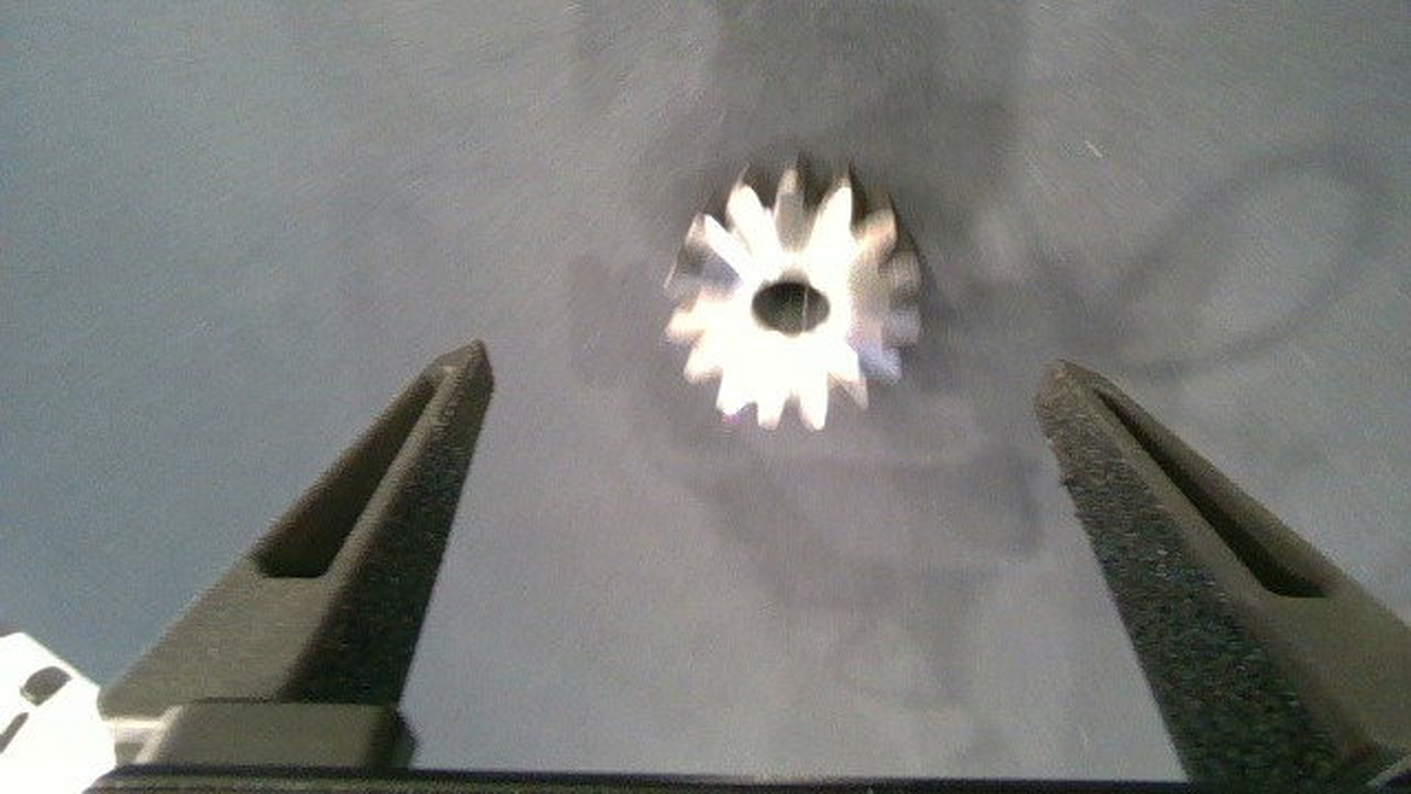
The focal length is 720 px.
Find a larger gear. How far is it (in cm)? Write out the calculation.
Pixel: (796, 276)
Endpoints: (736, 182), (833, 385)
Span in the image = √((833 − 736)² + (385 − 182)²) = 225 px
True span ≈ 4.6 cm
Distance = focal length × true span / span in the image = 720 × 4.6 / 225 = 14.7 cm
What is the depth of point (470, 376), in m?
0.116
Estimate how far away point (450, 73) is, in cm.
16.2
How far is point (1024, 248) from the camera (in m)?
0.162
